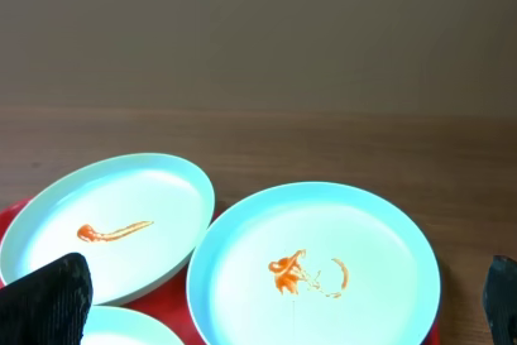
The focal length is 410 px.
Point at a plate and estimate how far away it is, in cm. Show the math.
Location: (359, 263)
Edge pixels: (190, 267), (436, 267)
Span in the image = 436 - 190 = 246 px
True span: about 18.2 cm
Depth = focal length * true span / span in the image = 410 * 18.2 / 246 = 30.3 cm
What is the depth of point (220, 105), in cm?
65.3
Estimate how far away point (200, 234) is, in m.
0.346
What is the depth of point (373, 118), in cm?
60.7
